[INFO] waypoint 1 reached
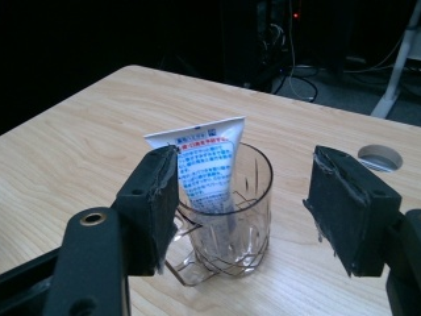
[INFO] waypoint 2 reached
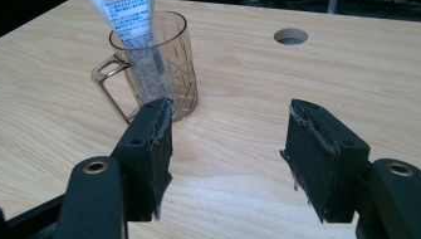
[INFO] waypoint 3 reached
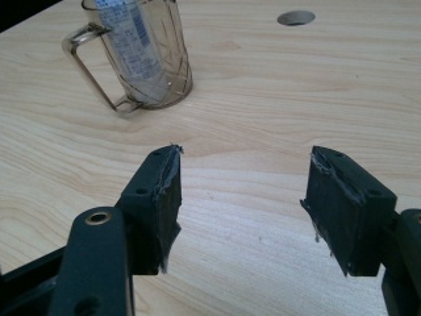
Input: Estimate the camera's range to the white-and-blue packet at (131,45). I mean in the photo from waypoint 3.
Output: It's 239 millimetres away.
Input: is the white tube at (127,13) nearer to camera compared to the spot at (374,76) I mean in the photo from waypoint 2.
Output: Yes
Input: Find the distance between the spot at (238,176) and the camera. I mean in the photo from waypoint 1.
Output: The spot at (238,176) sits about 251 millimetres away.
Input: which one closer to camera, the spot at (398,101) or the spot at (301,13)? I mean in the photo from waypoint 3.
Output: The spot at (398,101), I think.
